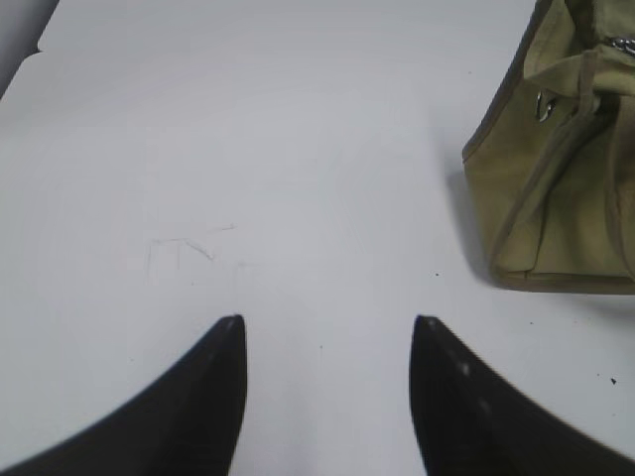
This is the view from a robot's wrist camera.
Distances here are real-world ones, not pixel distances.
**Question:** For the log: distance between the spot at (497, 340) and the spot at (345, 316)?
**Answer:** 119 mm

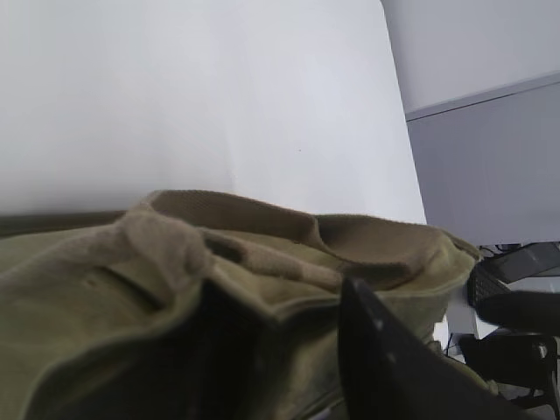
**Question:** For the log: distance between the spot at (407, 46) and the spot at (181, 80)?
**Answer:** 516 mm

